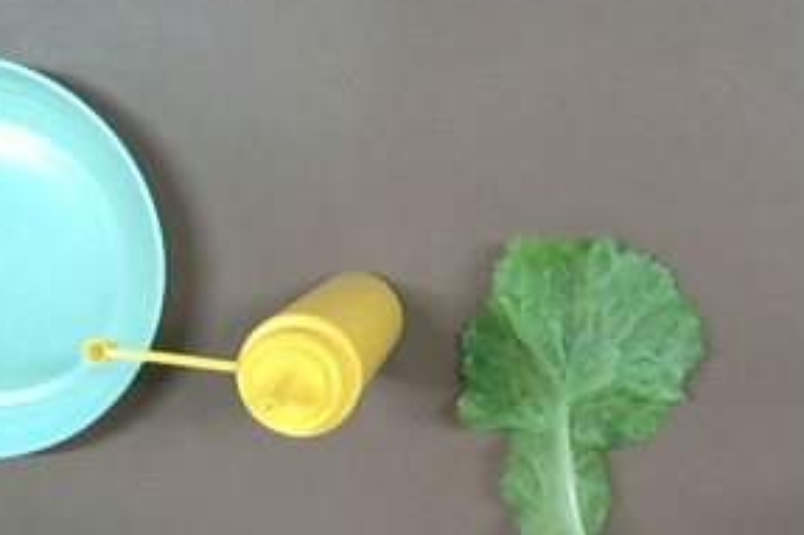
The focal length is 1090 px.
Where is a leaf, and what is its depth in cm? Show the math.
Pixel: (586, 343)
Endpoints: (511, 504), (627, 249)
Size in pixels = √((627 - 511)² + (504 - 249)²) = 280 px
Real size ≈ 14.1 cm
Depth = focal length · real size / size in pixels = 1090 · 14.1 / 280 = 54.9 cm
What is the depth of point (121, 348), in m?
0.50
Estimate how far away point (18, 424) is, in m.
0.55
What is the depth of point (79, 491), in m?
0.57
